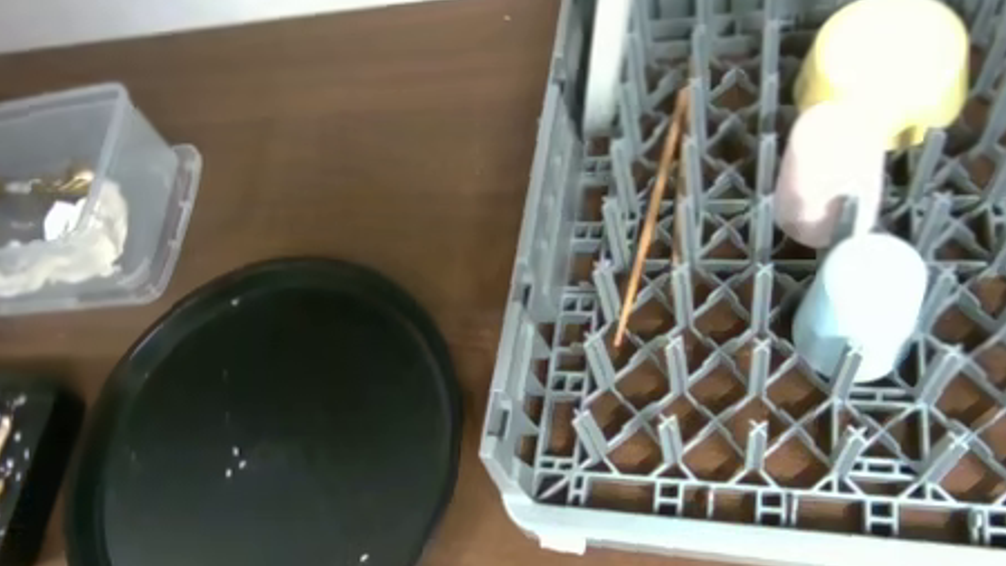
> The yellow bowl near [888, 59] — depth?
49.9 cm
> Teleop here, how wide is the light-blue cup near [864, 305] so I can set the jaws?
6.9 cm
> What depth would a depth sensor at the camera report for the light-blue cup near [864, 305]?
42.1 cm
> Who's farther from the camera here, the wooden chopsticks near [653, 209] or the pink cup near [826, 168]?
The wooden chopsticks
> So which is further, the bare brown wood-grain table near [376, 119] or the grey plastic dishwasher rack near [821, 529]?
The bare brown wood-grain table
